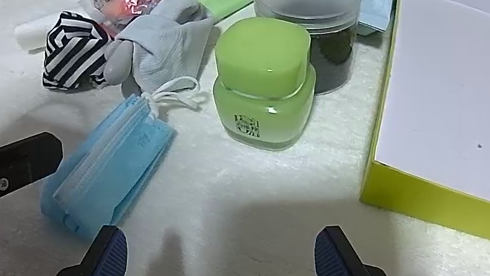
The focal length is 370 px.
1. Suppose the grey lid gets nudged to the right in the picture; would it end up more centred?
No.
2. Sweeping a ruler's edge bottom-to-top across the picture, which object does it meet first, the green jar or the grey lid?
The green jar.
3. Moving the grey lid away from the photo's centre by pulling: which side is the puller on, left or right?
Right.
